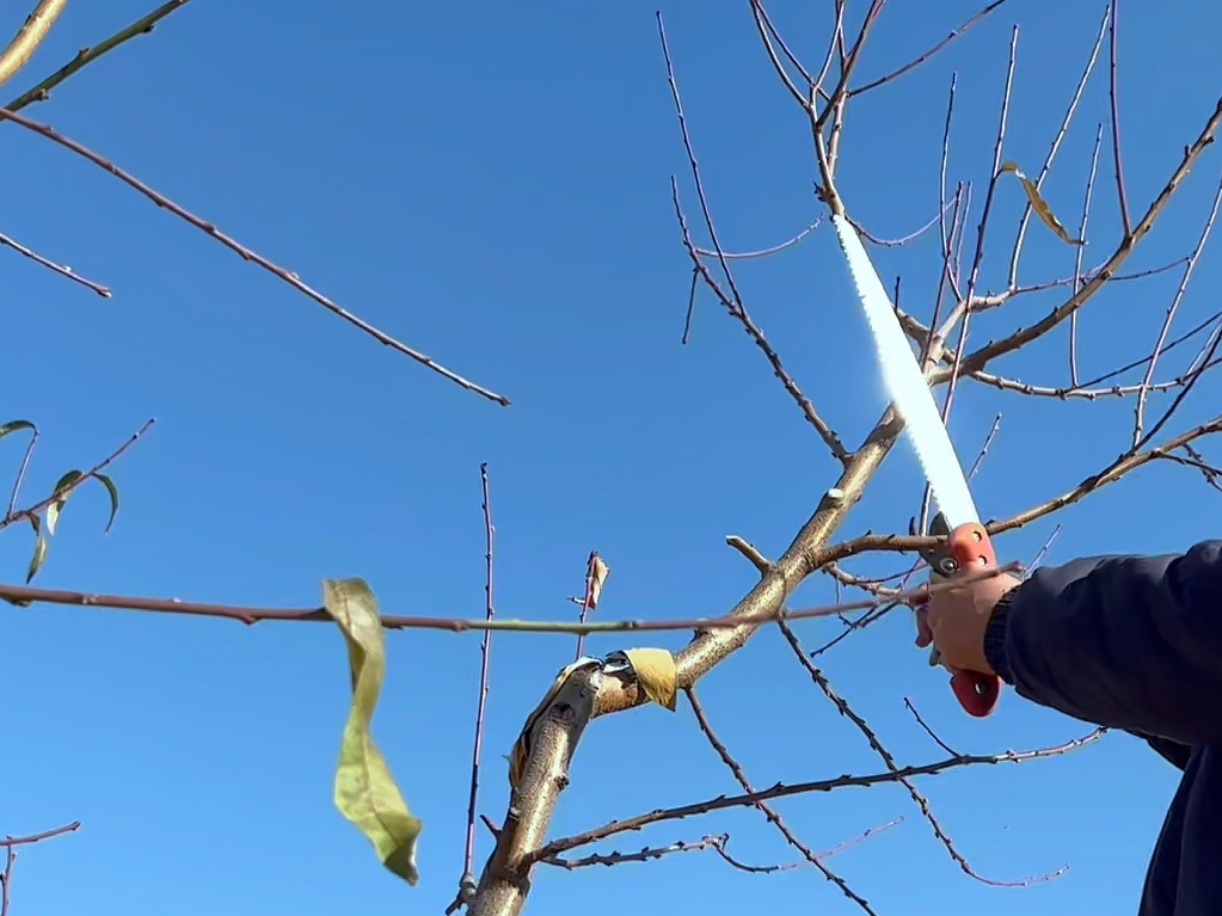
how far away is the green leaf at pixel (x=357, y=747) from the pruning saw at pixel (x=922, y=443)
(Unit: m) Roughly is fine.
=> roughly 1.00 m
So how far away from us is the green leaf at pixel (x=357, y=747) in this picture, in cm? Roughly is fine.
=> roughly 71 cm
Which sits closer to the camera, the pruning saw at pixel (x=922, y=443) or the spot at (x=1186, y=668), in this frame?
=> the spot at (x=1186, y=668)
